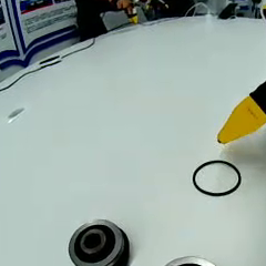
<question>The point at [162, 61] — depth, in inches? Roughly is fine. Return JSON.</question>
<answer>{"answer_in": 21}</answer>
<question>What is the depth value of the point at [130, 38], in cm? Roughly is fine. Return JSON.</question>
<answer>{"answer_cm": 96}</answer>
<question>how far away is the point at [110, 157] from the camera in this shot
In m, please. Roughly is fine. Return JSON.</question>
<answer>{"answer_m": 0.26}</answer>
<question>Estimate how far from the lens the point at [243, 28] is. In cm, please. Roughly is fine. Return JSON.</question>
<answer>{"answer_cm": 89}</answer>
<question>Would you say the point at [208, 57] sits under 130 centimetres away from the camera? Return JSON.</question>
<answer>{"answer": true}</answer>
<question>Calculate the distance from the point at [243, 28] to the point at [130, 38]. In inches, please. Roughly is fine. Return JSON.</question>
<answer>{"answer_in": 19}</answer>
